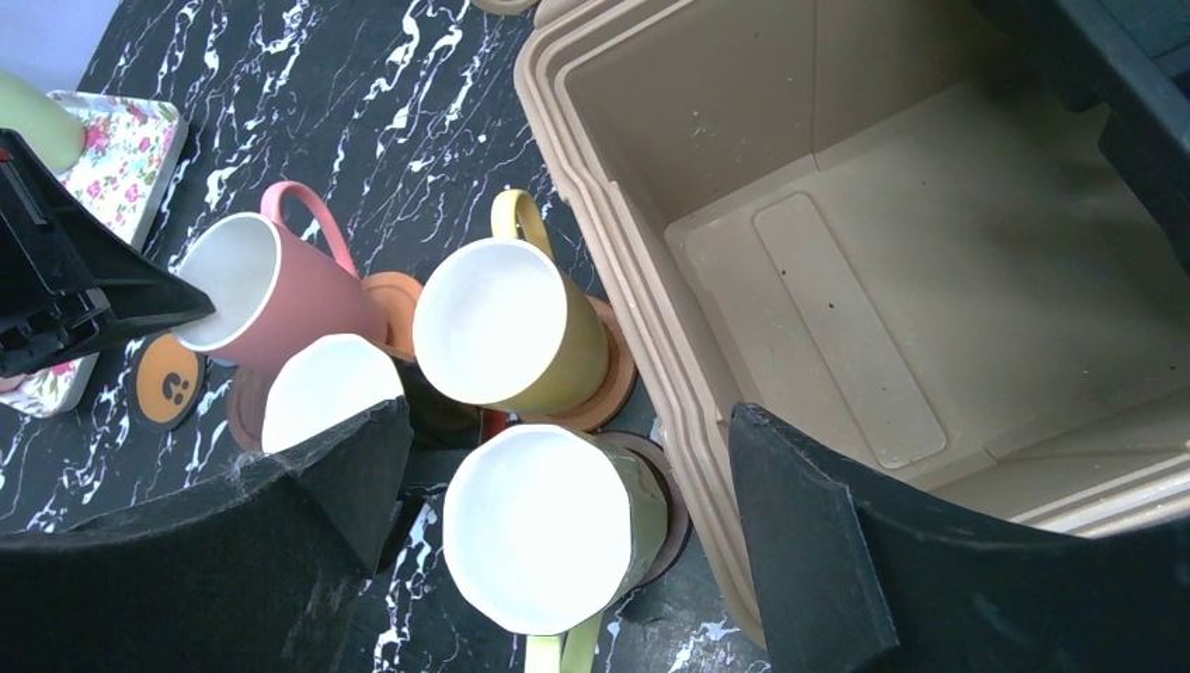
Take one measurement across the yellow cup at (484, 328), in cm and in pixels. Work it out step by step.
Real size ≈ 8.3 cm
Endpoints: (419, 365), (571, 281)
Size in pixels = √((571 - 419)² + (365 - 281)²) = 174 px
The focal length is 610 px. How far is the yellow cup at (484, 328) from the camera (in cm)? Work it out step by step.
Distance from the camera = focal length × real size / size in pixels = 610 × 8.3 / 174 = 29.1 cm
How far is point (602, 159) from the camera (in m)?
0.231
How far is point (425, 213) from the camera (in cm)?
44.9
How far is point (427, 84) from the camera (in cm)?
47.7
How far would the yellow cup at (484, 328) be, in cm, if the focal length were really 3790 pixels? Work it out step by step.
Distance from the camera = focal length × real size / size in pixels = 3790 × 8.3 / 174 = 180.8 cm
